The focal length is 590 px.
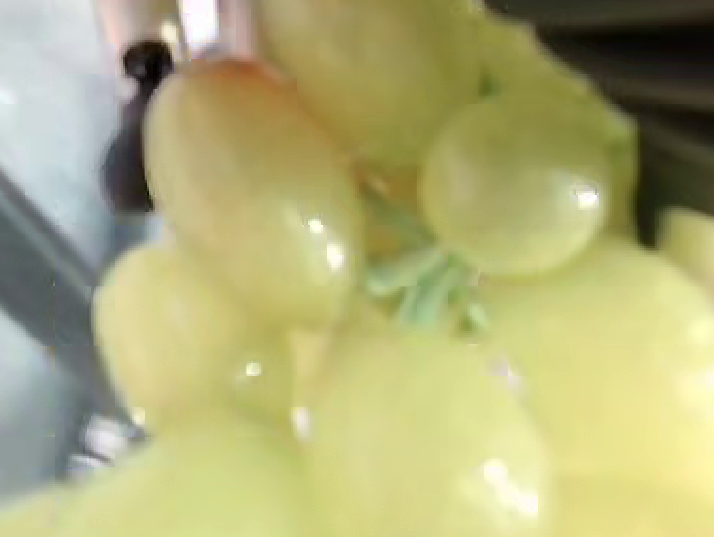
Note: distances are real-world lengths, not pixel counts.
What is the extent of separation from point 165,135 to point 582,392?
62 millimetres

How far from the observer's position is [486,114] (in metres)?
0.072

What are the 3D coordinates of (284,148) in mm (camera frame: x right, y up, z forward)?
(-9, 15, 75)

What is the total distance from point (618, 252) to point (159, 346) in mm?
60

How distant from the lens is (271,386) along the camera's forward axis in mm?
76

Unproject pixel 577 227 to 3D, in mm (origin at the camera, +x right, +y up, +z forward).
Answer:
(26, 5, 72)

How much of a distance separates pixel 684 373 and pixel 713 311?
1.2 cm

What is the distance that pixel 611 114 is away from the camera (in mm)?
72

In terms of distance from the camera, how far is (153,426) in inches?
3.27

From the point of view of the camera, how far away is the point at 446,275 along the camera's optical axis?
0.076 metres

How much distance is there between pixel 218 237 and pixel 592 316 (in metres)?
0.047

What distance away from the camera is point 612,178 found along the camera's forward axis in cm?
7.5

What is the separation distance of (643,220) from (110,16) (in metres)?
0.093

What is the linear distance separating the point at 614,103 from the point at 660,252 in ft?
0.067

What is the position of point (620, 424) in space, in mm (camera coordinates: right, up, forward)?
(28, -17, 68)

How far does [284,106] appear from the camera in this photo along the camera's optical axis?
0.079 metres

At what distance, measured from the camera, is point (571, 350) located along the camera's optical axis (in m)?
0.073

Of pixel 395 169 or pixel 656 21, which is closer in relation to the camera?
pixel 656 21

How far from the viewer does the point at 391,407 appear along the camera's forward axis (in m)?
0.067
